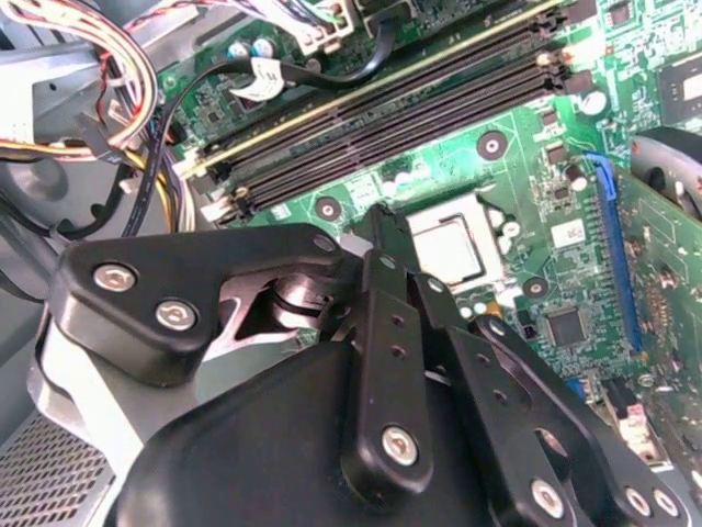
deeper object, pixel [482, 505] vs pixel [577, 474]	Pixel [577, 474]
measured depth of pixel [559, 355]	233 millimeters
range pixel [559, 355] to pixel [577, 474]	159 millimeters
camera distance pixel [501, 124] minus pixel [284, 393]	103 millimeters
pixel [333, 356] depth value	85 millimeters
distance pixel [501, 124] to pixel [482, 505]	147 millimeters
